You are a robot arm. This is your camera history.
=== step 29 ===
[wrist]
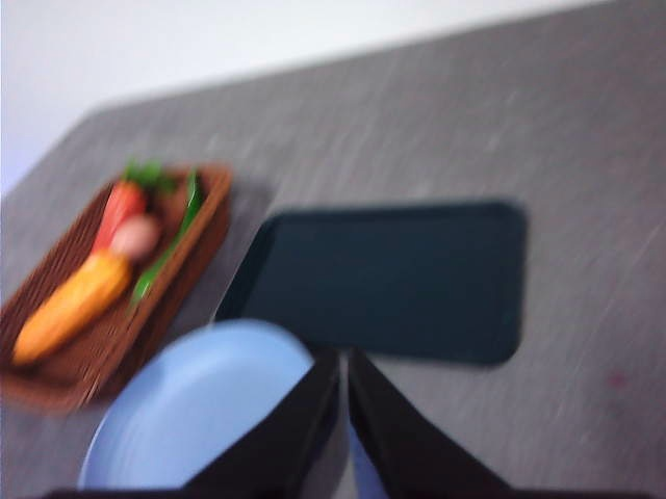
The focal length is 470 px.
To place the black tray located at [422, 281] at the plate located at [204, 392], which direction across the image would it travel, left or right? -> left
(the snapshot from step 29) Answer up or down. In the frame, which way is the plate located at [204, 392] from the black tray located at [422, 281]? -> down
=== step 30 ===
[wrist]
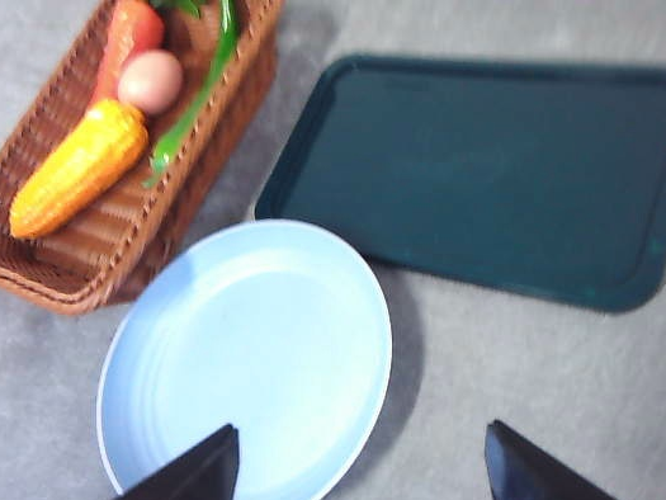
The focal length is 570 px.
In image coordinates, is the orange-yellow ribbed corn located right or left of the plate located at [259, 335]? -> left
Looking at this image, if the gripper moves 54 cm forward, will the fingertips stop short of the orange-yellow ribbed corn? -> no
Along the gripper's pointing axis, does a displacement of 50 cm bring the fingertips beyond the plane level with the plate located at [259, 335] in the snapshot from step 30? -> yes
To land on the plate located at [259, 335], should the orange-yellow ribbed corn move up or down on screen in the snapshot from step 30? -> down
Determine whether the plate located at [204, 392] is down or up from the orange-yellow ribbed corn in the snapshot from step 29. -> down
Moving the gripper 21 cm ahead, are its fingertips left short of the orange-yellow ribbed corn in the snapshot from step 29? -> yes
